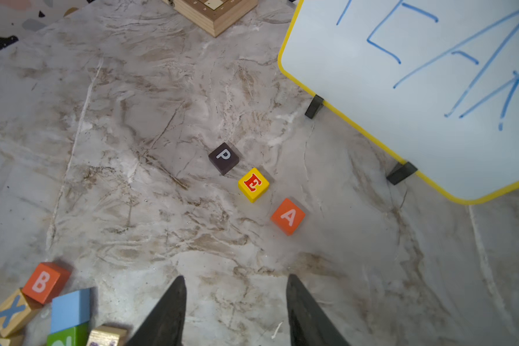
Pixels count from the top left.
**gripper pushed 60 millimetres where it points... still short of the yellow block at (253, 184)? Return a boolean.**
True

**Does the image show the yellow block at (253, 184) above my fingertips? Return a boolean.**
True.

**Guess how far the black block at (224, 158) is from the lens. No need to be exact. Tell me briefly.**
About 259 millimetres.

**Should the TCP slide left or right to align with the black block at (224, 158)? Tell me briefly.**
Pretty sure it's left.

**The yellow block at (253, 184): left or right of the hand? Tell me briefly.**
From what I can see, right.

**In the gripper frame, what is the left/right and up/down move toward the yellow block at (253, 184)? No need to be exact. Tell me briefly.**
You'd move 19 millimetres to the right and 31 millimetres down.

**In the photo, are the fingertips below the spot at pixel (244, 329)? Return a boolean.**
False.

